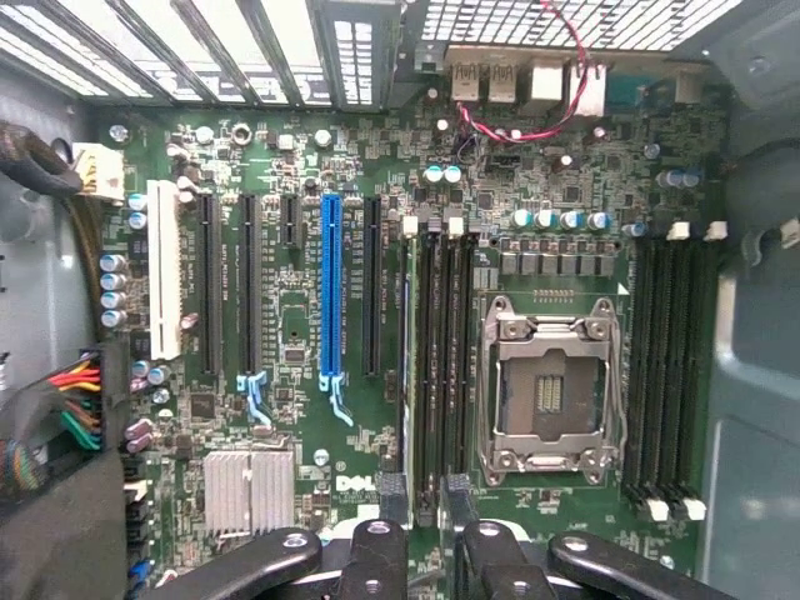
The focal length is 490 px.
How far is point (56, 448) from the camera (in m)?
0.227
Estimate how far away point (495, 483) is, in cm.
26.8
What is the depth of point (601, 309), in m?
0.264
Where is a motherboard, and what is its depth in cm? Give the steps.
Pixel: (354, 299)
Edge pixels: (130, 346), (711, 330)
Span in the image = √((711 - 130)² + (346 - 330)²) = 581 px
Actual span ≈ 31.0 cm
Distance from the camera = focal length × actual span / span in the image = 490 × 31.0 / 581 = 26.1 cm
